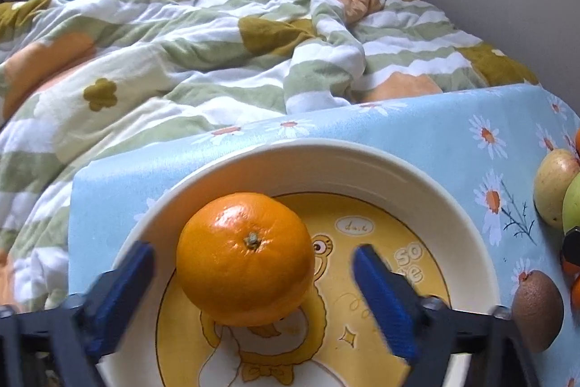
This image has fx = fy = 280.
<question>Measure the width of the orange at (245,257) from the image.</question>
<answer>About 55 mm.</answer>
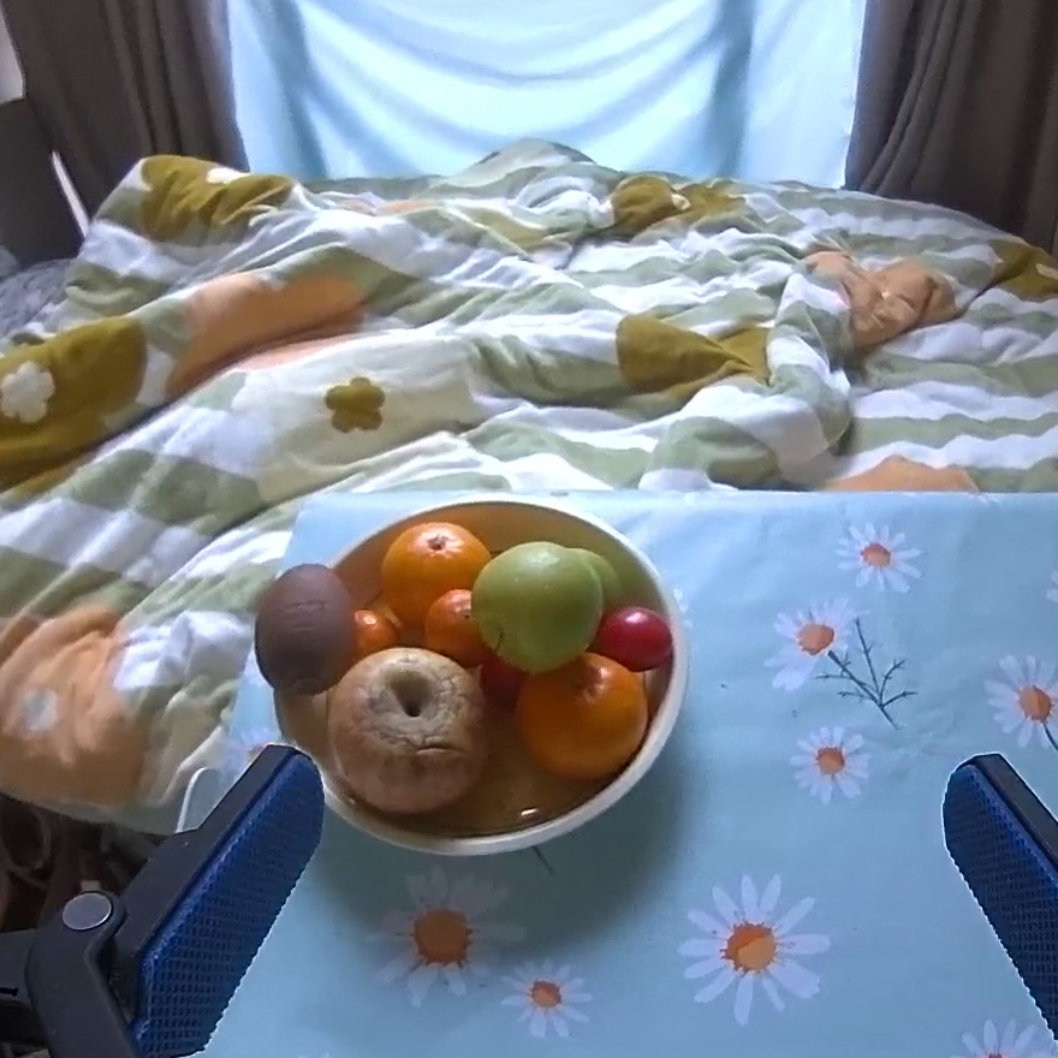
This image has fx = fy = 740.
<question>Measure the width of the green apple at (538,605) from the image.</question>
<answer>About 54 mm.</answer>
